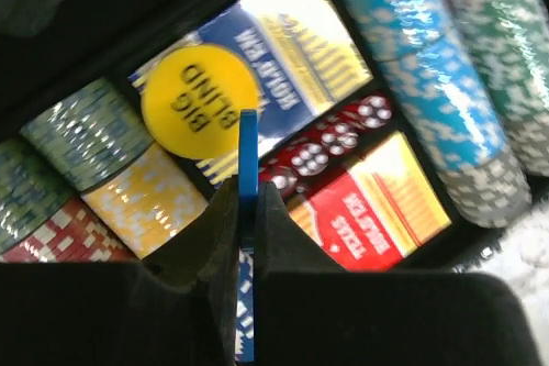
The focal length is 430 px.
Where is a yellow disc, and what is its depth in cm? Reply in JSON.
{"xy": [199, 87], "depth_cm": 18.4}
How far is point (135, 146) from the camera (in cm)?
17.5
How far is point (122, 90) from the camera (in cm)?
18.1
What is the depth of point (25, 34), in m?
0.15
